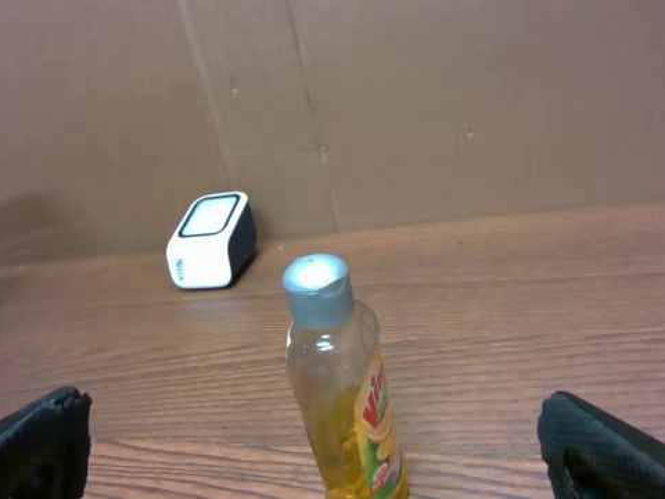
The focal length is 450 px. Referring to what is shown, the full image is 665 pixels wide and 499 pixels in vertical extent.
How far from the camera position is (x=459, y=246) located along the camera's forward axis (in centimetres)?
54.7

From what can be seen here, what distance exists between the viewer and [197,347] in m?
0.464

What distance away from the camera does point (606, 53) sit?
1.622 feet

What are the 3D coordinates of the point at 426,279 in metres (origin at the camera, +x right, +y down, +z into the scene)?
(0.103, 0.033, 0.496)

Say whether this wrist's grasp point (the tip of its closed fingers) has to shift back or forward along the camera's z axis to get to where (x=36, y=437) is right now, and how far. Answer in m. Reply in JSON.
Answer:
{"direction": "back", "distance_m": 0.018}

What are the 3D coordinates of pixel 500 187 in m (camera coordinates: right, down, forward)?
(0.218, -0.080, 0.584)

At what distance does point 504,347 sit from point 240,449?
22.6cm

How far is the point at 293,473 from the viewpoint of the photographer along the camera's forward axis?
305 mm

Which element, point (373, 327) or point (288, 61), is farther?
point (288, 61)

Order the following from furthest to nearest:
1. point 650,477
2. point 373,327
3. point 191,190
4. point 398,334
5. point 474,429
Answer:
point 191,190 > point 398,334 > point 474,429 > point 373,327 > point 650,477

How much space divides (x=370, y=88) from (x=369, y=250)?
205 millimetres

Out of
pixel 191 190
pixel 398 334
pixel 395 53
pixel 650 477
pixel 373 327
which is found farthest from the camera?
pixel 191 190

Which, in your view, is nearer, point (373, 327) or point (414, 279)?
point (373, 327)

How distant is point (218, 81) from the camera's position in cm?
60.1

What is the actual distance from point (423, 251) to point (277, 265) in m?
0.191

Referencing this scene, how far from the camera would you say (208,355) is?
17.62 inches

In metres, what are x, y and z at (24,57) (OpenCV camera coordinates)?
(-0.453, -0.282, 0.646)

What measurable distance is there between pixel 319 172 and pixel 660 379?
44.7cm

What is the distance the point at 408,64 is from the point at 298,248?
27.9 cm

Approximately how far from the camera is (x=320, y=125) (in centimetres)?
60.0

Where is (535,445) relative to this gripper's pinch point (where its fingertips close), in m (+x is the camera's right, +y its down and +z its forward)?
(0.131, 0.091, 0.193)

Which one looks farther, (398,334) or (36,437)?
(398,334)

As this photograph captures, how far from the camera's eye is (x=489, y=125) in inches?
21.79

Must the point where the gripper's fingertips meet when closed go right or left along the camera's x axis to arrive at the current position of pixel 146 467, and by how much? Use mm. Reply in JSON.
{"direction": "left", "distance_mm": 138}

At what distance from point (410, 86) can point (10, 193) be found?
700 millimetres

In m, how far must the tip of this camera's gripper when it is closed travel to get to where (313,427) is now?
0.148

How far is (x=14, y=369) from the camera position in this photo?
1.630 ft
